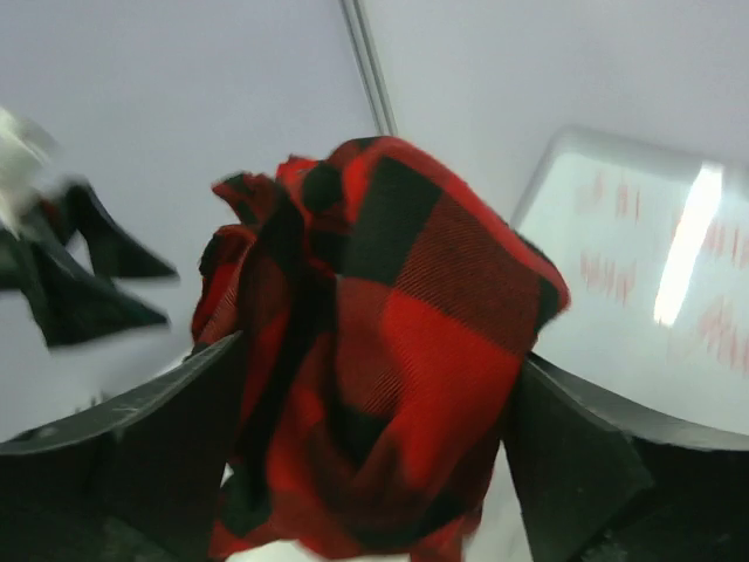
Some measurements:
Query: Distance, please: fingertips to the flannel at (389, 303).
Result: Roughly 4.3 cm.
